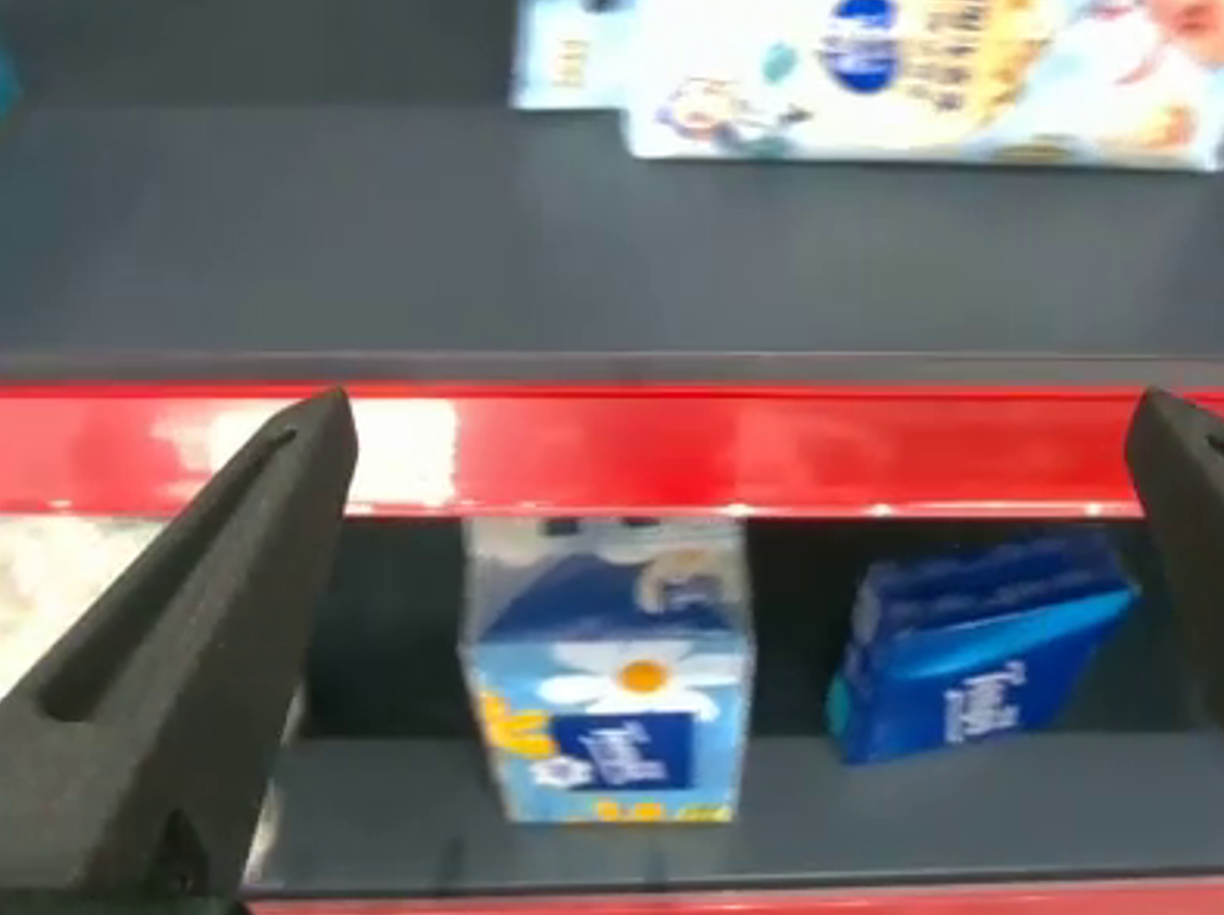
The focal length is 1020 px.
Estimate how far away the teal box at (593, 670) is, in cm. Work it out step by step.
Real size ≈ 13.5 cm
Edge pixels: (465, 670), (749, 670)
Size in the image = 749 - 465 = 284 px
Depth = focal length · real size / size in the image = 1020 · 13.5 / 284 = 48.5 cm
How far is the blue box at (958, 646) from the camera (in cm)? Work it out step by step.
Real size ≈ 15.3 cm
Edge pixels: (843, 669), (1122, 615)
Size in the image = √((1122 - 843)² + (669 - 615)²) = 284 px
Depth = focal length · real size / size in the image = 1020 · 15.3 / 284 = 55.0 cm
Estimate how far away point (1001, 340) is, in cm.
29.6
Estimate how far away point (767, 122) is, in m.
0.33
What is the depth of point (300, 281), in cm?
30.9
